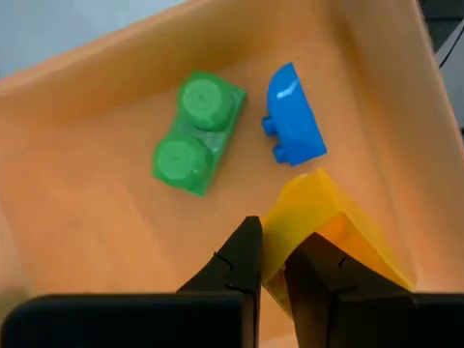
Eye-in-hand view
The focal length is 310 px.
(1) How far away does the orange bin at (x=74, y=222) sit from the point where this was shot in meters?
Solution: 0.200
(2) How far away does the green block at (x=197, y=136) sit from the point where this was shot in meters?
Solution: 0.164
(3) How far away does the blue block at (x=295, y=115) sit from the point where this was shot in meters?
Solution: 0.155
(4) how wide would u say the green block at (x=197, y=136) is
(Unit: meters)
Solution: 0.032
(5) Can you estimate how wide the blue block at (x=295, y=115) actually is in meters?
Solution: 0.026
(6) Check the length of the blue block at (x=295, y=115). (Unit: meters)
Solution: 0.045
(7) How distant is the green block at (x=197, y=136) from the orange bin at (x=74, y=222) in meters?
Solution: 0.104
